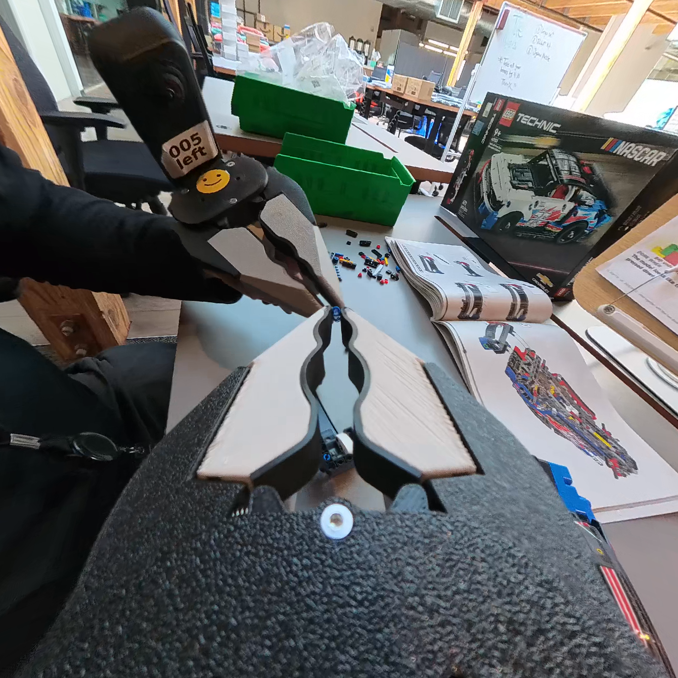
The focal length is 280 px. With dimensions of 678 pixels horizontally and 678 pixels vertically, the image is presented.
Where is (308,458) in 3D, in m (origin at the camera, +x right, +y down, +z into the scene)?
(-0.008, 0.029, 0.070)

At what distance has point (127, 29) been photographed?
13.6cm

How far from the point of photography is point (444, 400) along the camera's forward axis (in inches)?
3.26

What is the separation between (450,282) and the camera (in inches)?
17.43

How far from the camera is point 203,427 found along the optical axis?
74mm

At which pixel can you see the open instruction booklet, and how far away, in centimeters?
(477,293), 41.6 centimeters

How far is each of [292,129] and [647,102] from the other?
667.8 centimetres

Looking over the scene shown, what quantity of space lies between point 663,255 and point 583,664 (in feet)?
1.799

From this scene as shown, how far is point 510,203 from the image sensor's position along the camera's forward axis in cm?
62.7

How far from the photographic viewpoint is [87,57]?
3961mm

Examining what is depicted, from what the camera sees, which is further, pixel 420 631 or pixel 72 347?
pixel 72 347

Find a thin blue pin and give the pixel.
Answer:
[335,314]

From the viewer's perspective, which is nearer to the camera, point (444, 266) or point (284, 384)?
point (284, 384)

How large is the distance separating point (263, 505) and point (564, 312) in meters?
0.643

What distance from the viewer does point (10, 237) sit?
273mm

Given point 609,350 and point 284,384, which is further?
point 609,350

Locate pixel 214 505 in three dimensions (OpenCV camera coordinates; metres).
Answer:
(-0.025, 0.034, 0.058)

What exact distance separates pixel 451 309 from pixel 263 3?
751.5 centimetres

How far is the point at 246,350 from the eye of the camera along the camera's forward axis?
0.321 metres
